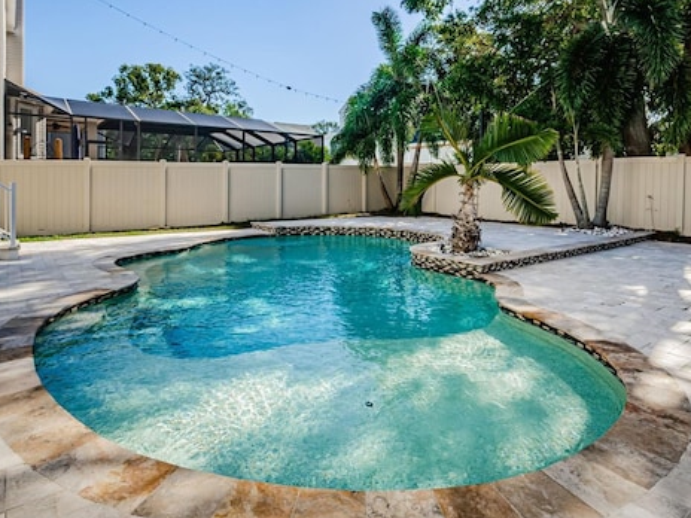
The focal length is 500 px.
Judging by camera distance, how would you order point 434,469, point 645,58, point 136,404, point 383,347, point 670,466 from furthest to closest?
point 645,58, point 383,347, point 136,404, point 434,469, point 670,466

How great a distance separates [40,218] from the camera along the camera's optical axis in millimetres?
10708

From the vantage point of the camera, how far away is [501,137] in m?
7.85

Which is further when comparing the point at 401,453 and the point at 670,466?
the point at 401,453

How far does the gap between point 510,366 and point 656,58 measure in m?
8.32

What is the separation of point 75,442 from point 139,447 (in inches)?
21.5

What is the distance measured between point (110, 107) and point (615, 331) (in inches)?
611

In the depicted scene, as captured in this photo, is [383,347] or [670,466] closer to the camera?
[670,466]

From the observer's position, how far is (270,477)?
2.65 meters

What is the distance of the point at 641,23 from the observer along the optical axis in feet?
31.9

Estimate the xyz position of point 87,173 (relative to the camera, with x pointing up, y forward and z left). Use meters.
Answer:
(1.94, 11.21, 5.88)

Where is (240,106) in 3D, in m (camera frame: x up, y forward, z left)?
(11.70, 38.14, 8.08)

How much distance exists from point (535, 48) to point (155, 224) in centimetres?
1045

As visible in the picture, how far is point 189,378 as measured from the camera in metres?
3.93

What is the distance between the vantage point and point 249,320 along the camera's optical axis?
5.58m

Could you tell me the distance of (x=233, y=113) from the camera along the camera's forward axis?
36.5 m

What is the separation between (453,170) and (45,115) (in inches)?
436

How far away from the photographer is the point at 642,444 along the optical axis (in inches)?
98.9

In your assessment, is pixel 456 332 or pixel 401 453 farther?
pixel 456 332

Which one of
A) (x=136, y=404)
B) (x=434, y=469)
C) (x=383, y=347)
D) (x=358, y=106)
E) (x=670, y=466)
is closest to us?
(x=670, y=466)

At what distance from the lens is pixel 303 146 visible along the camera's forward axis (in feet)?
101

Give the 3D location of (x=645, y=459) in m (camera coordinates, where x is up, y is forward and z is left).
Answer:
(-0.94, 2.38, -1.41)

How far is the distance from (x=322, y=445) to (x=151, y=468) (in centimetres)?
107
